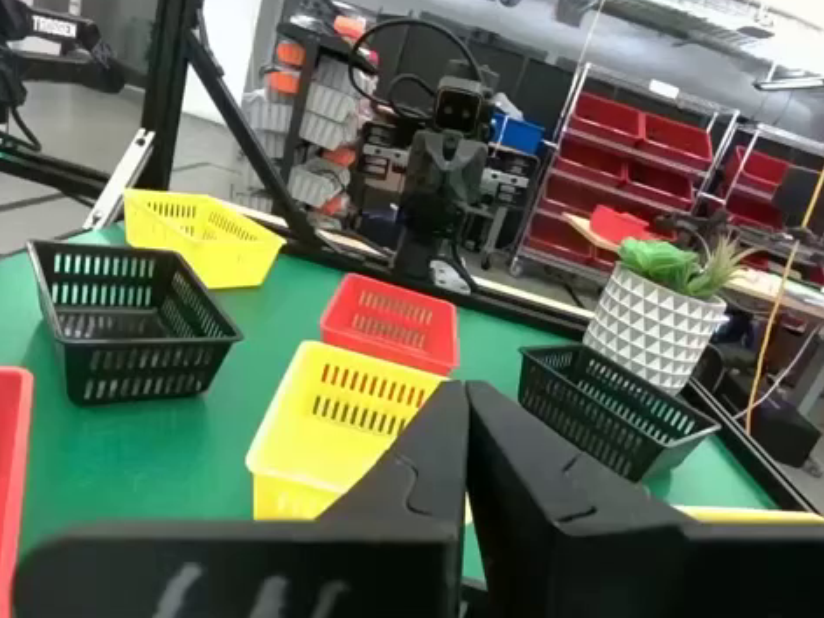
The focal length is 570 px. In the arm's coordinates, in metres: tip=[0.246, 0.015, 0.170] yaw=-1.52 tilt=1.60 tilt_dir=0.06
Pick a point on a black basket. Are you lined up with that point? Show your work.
Black basket: pixel (616, 415)
Going straight down, the gripper lands: below the image
Gap right in the image ≈ 0.192 m
Gap up in the image ≈ 0.295 m
Image right, in the arm's axes = (cos(yaw), sin(yaw)) = (cos(-1.52), sin(-1.52)) = (0.051, -0.999)
Image up, in the arm's axes = (-sin(yaw), cos(yaw)) = (0.999, 0.051)
Move = gap right × image right + gap up × image up = 0.192 × (0.051, -0.999) + 0.295 × (0.999, 0.051) = (0.304, -0.177) m
Goal = tip + move = (0.246, 0.015) + (0.304, -0.177) = (0.550, -0.162) m
Distance to move = √(0.304² + (-0.177)²) = 0.352 m
Lined up (within 0.02 m)? 0.352 ≥ 0.02, so no
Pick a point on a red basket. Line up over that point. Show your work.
Red basket: pixel (391, 323)
Going straight down, the gripper lands: below the image
Gap right in the image ≈ 0.012 m
Gap up in the image ≈ 0.426 m
Image right, in the arm's axes = (cos(yaw), sin(yaw)) = (cos(-1.52), sin(-1.52)) = (0.051, -0.999)
Image up, in the arm's axes = (-sin(yaw), cos(yaw)) = (0.999, 0.051)
Move = gap right × image right + gap up × image up = 0.012 × (0.051, -0.999) + 0.426 × (0.999, 0.051) = (0.426, 0.010) m
Goal = tip + move = (0.246, 0.015) + (0.426, 0.010) = (0.672, 0.025) m
Distance to move = √(0.426² + 0.010²) = 0.426 m
Lined up to begin with (within 0.02 m)? 0.426 ≥ 0.02, so no
